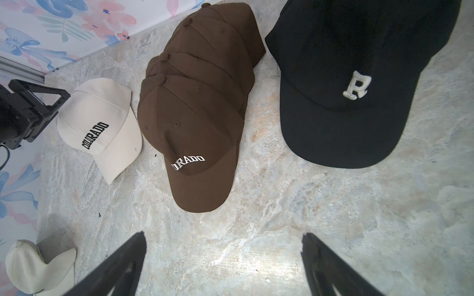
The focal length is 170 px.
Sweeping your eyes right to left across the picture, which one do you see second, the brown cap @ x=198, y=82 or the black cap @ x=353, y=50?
the brown cap

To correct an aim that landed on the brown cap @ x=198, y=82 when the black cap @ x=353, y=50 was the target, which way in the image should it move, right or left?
right

